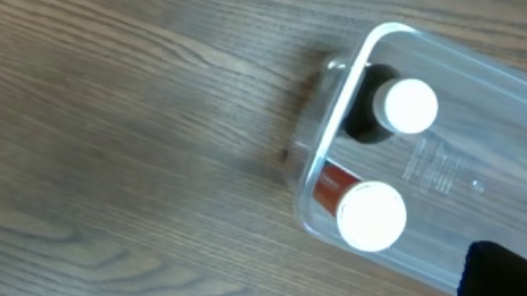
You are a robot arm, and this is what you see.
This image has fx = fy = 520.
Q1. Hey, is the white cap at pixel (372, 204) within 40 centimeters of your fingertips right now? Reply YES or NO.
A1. YES

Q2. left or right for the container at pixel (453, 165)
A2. right

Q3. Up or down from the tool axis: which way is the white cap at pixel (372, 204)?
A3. down

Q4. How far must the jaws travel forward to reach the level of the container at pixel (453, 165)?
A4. about 25.6 centimeters

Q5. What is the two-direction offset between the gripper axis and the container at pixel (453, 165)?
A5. right: 18.5 centimeters; down: 16.4 centimeters

